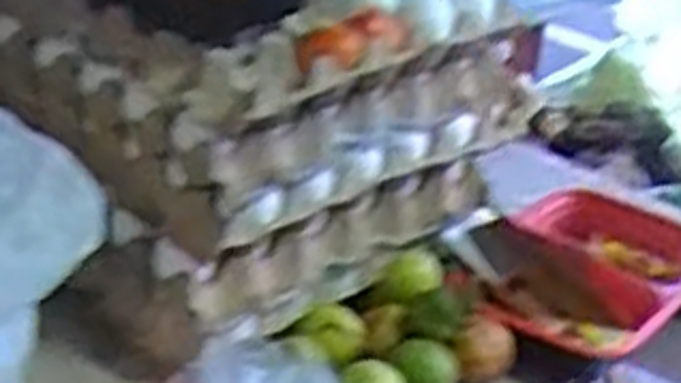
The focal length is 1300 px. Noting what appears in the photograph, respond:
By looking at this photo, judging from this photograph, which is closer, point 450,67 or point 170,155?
point 170,155

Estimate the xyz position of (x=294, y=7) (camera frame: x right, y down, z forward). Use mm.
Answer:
(-31, -126, 888)

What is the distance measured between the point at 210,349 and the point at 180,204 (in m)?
0.098

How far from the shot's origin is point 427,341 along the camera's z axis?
2.874ft

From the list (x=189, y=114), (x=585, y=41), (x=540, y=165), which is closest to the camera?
(x=189, y=114)

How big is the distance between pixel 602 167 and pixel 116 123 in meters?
0.522

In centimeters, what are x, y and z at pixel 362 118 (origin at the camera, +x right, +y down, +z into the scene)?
(1.6, -5.1, 91.0)

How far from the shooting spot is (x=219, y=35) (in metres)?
0.844

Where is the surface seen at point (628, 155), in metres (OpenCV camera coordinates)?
(0.284, -0.036, 1.274)

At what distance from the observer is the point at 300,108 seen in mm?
824

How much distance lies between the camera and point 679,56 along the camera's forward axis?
1783 mm

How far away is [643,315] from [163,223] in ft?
1.151

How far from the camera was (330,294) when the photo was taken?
930mm

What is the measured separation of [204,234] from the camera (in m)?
0.828

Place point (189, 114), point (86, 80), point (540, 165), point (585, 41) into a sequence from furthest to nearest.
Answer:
point (585, 41) → point (540, 165) → point (86, 80) → point (189, 114)

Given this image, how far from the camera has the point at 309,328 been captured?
88.6cm

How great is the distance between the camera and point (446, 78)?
0.963 m

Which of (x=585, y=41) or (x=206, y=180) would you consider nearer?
(x=206, y=180)

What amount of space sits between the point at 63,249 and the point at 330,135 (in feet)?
0.782

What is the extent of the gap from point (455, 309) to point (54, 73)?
32.7 cm

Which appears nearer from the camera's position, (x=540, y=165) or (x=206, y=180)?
(x=206, y=180)

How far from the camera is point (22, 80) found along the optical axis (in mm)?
943
